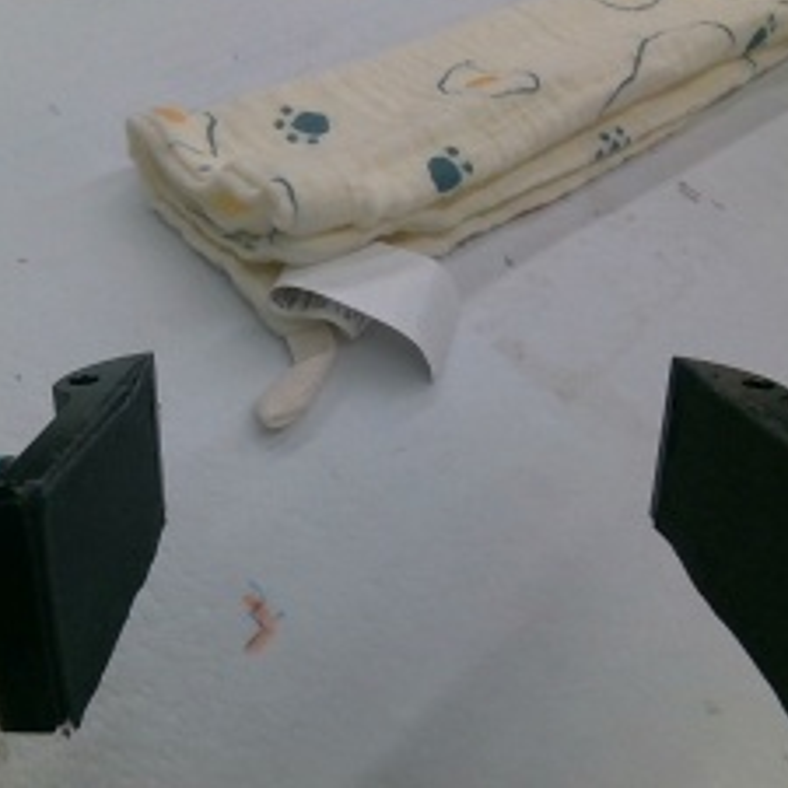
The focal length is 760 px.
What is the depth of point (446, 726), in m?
0.137
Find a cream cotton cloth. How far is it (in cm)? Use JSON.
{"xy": [411, 148], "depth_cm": 19.7}
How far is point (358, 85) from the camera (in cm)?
22.5
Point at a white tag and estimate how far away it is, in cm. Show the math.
Position in the image: (379, 285)
Edge pixels: (308, 266), (454, 327)
Span in pixels = √((454 − 308)² + (327 − 266)²) = 158 px
True span ≈ 4.0 cm
Depth = focal length × true span ÷ span in pixels = 760 × 4.0 ÷ 158 = 19.2 cm
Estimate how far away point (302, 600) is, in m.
0.149
